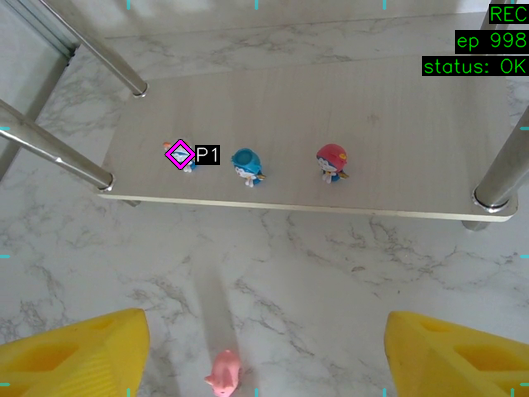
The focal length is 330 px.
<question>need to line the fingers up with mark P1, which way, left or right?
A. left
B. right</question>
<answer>A</answer>
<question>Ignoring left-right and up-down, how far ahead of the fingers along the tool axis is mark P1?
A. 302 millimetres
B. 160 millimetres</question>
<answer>A</answer>
